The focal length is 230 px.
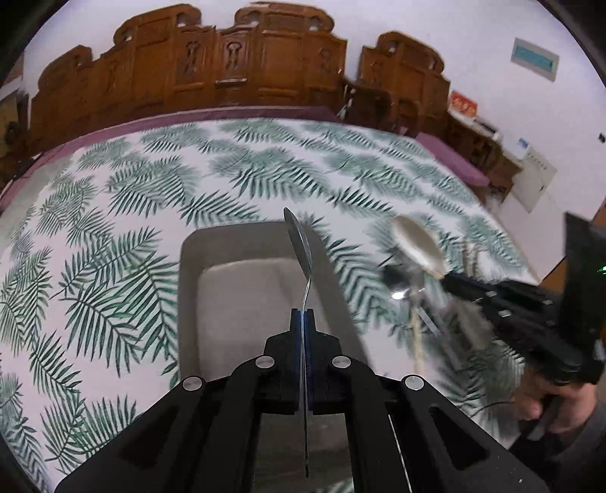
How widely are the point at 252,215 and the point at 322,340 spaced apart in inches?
8.97

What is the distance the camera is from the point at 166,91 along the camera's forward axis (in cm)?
81.8

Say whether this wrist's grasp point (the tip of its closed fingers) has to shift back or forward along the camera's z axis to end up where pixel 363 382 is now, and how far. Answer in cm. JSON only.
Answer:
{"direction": "back", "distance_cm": 6.3}

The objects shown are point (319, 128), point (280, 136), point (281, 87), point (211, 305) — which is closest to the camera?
point (211, 305)

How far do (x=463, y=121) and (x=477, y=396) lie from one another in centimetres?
169.2

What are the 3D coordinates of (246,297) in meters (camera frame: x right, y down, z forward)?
(-0.053, 0.037, 0.214)

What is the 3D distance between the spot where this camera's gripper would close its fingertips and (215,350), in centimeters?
9.7

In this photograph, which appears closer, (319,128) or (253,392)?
(253,392)

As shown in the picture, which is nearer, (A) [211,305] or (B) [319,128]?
(A) [211,305]

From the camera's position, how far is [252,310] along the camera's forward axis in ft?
0.678

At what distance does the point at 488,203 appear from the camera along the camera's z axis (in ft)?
4.341

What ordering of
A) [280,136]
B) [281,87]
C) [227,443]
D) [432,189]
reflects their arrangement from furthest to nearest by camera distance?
[281,87] > [280,136] > [432,189] > [227,443]

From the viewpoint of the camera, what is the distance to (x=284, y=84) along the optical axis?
970 millimetres

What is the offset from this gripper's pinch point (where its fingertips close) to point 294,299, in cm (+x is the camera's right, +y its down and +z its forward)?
(-0.7, 0.5, 9.1)

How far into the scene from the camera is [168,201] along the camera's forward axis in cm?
28.8

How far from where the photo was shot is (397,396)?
0.066 meters

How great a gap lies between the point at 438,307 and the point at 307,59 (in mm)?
1297

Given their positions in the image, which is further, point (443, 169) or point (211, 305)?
point (443, 169)

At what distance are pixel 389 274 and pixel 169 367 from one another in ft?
0.788

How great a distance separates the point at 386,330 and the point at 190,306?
185 millimetres

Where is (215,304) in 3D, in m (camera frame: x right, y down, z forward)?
(-0.081, 0.043, 0.204)

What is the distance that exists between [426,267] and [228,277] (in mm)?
191

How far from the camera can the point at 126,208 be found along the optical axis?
26.8 centimetres

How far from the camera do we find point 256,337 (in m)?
0.191

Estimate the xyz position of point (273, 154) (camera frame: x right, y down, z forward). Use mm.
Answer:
(-55, -196, 411)

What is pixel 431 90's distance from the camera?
1.076 meters

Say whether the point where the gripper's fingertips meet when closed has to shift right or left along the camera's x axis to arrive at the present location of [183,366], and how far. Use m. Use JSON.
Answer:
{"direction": "left", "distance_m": 0.076}
